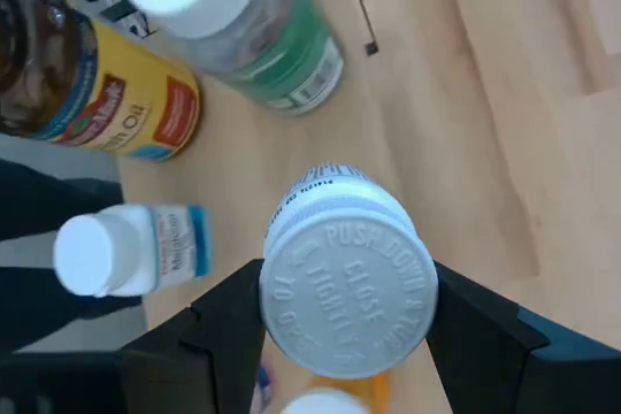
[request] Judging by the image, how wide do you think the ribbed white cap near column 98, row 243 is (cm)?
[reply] 4.0 centimeters
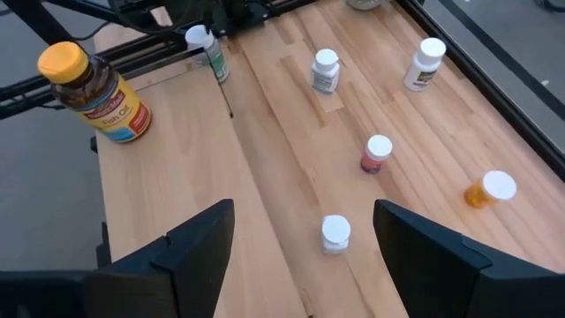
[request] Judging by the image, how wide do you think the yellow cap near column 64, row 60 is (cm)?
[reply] 4.6 centimeters
